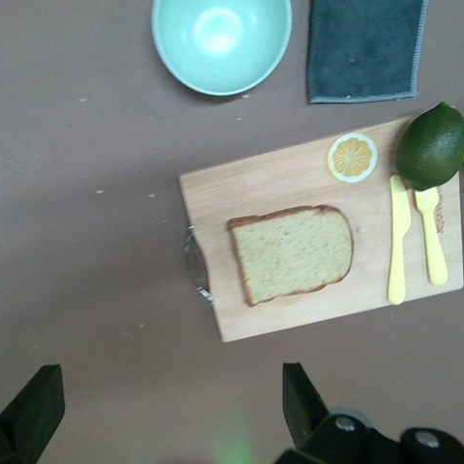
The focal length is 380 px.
1. Shift needed to aim at the pale yellow knife @ column 401, row 213, excluding any forward motion, in mm? Positive means right and up.
(267, 50)
2. How far in front of the tool tip does the green fruit @ column 431, row 154 sit along the tool axis, ignoring sideways offset, in mm?
231
3. Relative to my fingertips, how far to the side is the lemon slice, in mm? Use signs: + is right.
196
